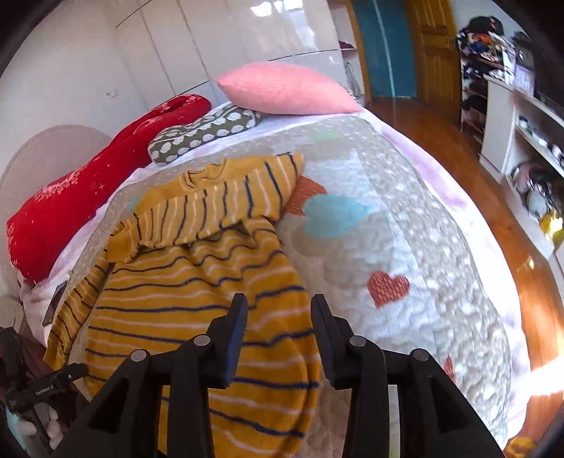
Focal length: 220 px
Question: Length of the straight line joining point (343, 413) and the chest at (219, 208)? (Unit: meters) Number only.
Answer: 0.309

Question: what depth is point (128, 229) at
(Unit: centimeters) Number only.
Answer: 35.5

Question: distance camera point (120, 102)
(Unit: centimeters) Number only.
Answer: 139.4

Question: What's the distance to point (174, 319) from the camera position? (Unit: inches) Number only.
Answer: 8.7

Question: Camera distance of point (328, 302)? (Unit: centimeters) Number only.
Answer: 20.3

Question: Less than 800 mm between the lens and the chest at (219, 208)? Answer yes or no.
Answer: Yes

